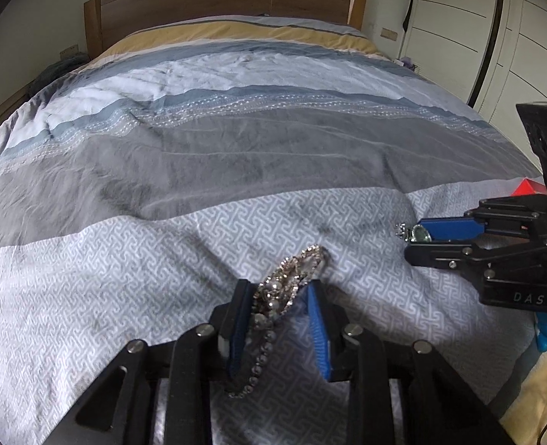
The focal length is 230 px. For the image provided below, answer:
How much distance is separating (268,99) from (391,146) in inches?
6.43

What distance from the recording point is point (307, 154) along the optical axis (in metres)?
0.183

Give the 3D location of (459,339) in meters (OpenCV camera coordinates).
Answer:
(0.110, 0.070, 0.093)

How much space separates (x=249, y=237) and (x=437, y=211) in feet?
0.505

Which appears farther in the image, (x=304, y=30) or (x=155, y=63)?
(x=304, y=30)

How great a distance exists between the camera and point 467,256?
0.103 meters

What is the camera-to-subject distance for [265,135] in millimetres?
204

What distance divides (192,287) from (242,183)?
0.264 ft

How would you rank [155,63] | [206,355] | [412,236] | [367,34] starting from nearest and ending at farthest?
[206,355]
[412,236]
[155,63]
[367,34]

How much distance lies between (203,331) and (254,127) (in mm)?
193

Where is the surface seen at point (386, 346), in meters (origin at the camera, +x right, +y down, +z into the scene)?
(0.039, 0.044, 0.067)

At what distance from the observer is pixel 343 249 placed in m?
0.129

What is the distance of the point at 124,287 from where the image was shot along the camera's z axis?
0.327 feet

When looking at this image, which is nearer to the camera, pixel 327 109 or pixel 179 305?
pixel 179 305

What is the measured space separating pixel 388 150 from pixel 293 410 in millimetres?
227

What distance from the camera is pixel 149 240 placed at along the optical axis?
118mm

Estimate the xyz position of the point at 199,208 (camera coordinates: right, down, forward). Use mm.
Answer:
(-46, -8, 140)

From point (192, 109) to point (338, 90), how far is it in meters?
0.255

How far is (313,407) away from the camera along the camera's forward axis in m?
0.075

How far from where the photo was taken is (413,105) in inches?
14.15

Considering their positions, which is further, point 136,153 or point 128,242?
point 136,153

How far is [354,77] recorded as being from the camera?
430 millimetres

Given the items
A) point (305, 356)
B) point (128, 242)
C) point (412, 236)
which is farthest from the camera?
point (412, 236)
